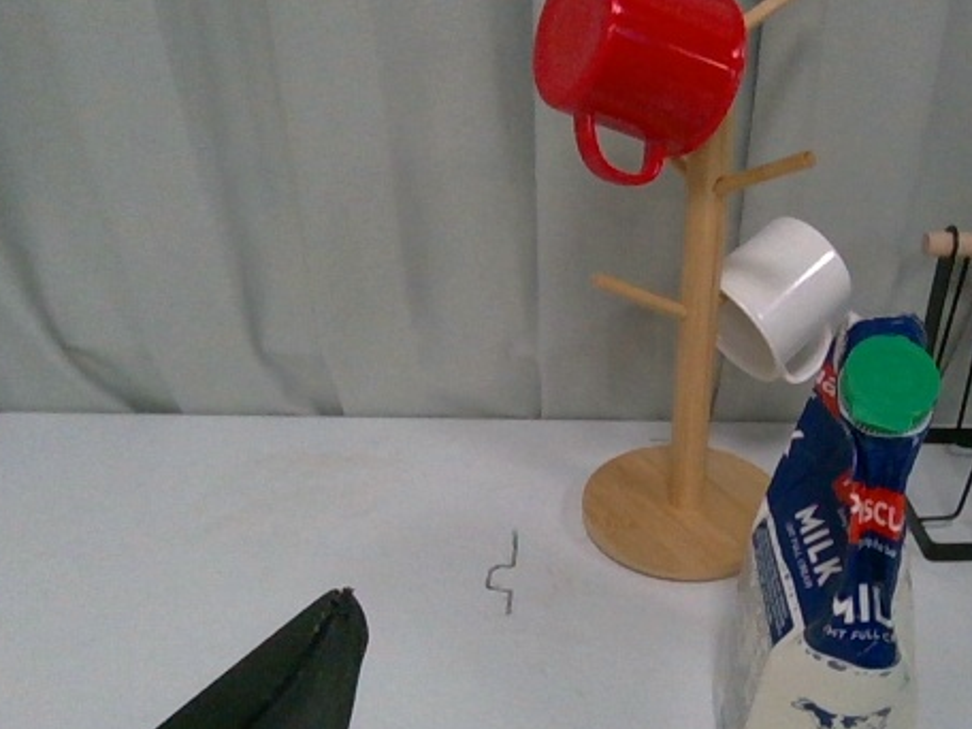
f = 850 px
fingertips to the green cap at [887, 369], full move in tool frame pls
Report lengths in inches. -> right: 3.1 inches, down: 2.0 inches and forward: 6.5 inches
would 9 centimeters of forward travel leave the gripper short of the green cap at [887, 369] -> yes
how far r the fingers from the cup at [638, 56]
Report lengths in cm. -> approximately 29.8 centimeters
